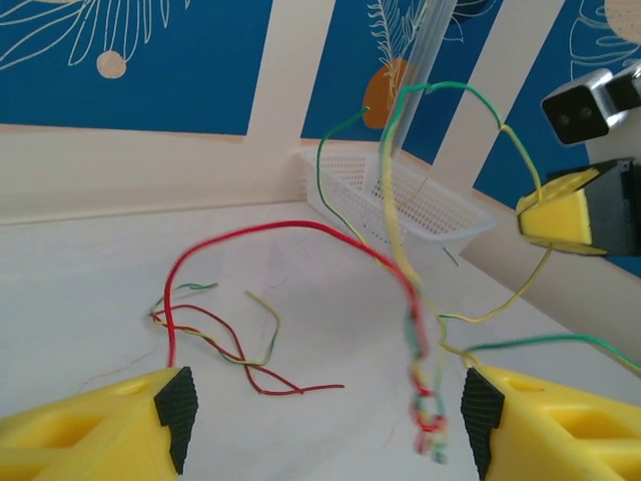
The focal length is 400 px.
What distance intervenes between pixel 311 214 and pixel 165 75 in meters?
0.361

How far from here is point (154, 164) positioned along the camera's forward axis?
628mm

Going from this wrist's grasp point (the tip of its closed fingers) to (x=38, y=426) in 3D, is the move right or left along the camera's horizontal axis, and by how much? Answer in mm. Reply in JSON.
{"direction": "left", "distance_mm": 50}

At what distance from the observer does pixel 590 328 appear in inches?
27.55

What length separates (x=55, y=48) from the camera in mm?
472

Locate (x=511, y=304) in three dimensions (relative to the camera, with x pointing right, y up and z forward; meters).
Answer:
(0.343, -0.116, 0.706)

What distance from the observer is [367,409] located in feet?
1.383

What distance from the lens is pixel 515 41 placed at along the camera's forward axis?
735mm

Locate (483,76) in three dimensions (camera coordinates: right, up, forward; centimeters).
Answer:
(32.7, 32.9, 78.8)

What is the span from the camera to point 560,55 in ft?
2.247

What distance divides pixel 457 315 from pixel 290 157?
0.437 metres

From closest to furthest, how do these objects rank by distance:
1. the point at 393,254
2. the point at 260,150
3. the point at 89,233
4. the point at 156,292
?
the point at 156,292 < the point at 89,233 < the point at 393,254 < the point at 260,150

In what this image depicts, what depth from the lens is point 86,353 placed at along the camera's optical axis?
38.5cm

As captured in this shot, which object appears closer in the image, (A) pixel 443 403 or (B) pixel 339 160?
(A) pixel 443 403

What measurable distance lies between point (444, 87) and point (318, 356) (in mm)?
666

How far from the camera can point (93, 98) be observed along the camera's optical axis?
1.721 feet

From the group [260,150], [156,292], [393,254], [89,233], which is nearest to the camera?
[156,292]

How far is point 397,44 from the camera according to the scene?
2.695 ft

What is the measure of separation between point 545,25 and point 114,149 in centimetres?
75.7

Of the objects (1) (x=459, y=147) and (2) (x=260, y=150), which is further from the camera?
(1) (x=459, y=147)

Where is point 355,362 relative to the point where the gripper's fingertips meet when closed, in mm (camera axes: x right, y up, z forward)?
(40, -113, 384)

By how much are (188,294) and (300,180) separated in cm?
42.5

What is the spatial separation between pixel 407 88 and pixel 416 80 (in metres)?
0.031

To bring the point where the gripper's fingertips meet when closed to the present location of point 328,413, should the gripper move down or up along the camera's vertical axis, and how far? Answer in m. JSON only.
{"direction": "down", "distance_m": 0.143}

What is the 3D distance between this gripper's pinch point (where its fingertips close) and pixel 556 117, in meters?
0.294

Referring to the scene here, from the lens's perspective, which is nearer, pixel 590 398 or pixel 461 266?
pixel 590 398

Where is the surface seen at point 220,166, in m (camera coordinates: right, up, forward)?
(-0.181, 0.132, 0.709)
